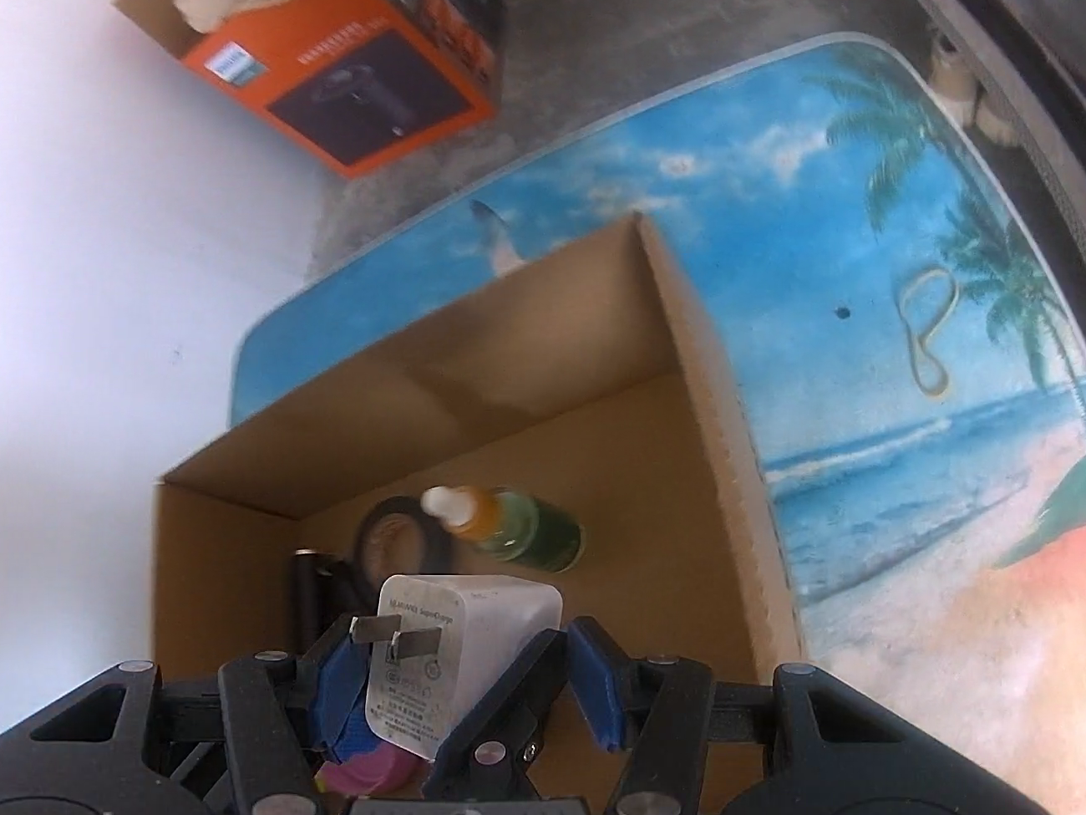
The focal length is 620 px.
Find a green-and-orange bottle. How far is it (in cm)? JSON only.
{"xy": [515, 534], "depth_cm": 26.3}
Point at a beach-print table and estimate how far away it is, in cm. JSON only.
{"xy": [890, 313], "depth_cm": 24.0}
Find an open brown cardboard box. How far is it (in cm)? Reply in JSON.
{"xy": [707, 379], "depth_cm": 17.8}
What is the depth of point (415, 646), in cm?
12.8
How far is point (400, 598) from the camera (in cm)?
13.4
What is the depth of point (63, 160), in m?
0.827
